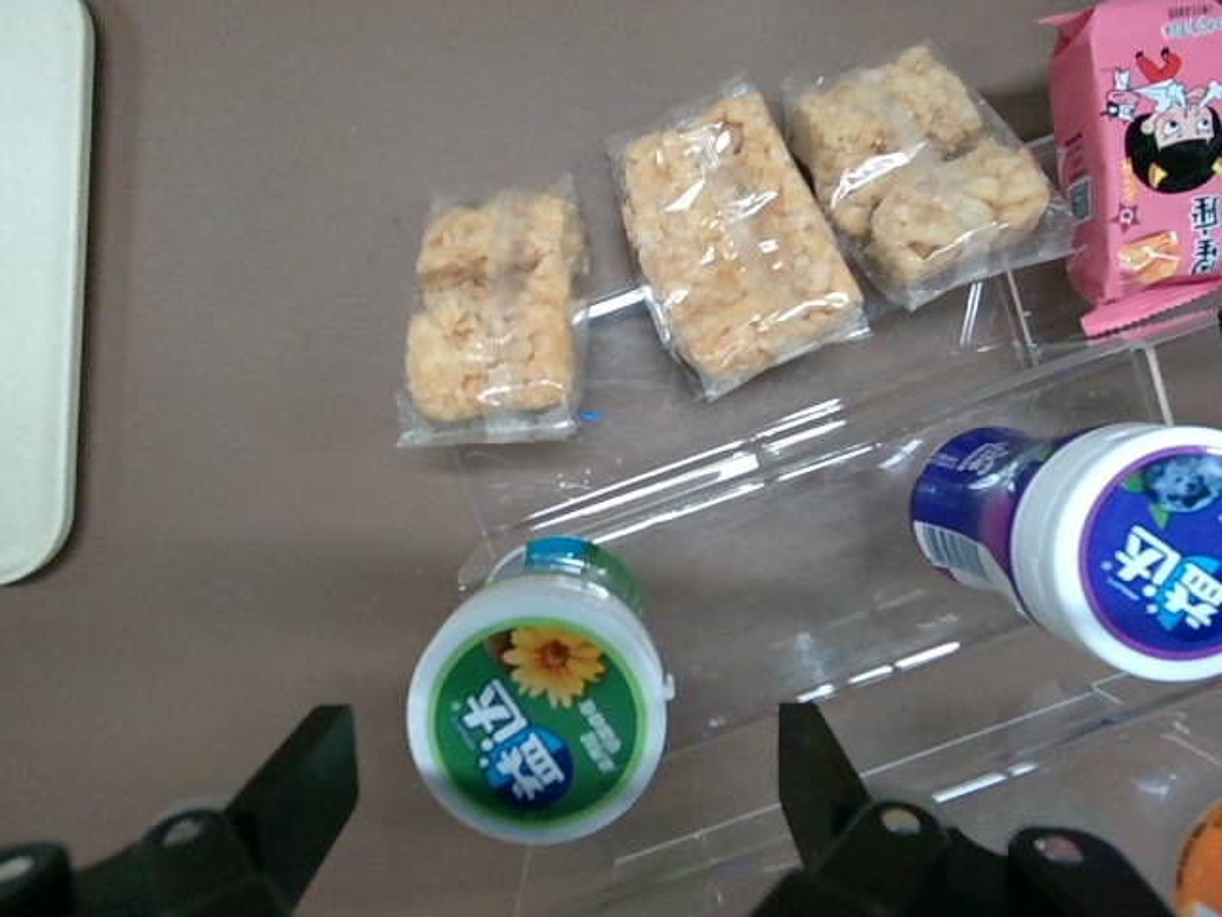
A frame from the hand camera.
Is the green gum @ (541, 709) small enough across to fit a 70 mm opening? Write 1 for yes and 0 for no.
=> 1
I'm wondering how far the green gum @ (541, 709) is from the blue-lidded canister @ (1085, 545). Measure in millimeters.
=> 119 mm.
